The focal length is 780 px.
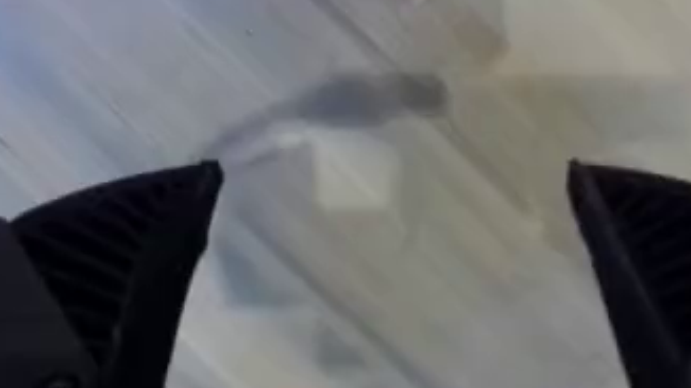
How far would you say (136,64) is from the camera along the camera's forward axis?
0.336m

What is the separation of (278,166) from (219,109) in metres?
0.036

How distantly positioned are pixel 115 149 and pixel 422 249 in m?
0.142

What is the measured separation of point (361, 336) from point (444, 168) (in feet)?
0.277

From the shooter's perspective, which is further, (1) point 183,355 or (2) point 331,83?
(1) point 183,355

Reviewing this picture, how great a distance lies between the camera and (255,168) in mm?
344

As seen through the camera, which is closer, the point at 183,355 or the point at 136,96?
the point at 136,96

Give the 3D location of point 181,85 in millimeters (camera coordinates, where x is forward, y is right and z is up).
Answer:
(338, -71, 47)

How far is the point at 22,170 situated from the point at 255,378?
0.137 metres

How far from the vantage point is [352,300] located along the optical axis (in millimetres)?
355

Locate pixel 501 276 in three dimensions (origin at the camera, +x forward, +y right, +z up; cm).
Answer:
(35.3, 7.0, -3.7)

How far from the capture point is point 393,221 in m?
0.348

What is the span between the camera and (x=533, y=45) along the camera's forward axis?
0.332 m

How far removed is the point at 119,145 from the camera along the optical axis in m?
0.343

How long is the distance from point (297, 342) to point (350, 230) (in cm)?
5.6

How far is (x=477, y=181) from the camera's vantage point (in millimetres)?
344

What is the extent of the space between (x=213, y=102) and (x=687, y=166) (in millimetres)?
213

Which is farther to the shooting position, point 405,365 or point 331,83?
point 405,365

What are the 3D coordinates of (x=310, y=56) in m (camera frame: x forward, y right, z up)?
(0.334, -0.015, 0.060)

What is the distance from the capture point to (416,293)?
0.354 metres

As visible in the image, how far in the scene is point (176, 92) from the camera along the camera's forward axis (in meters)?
0.338
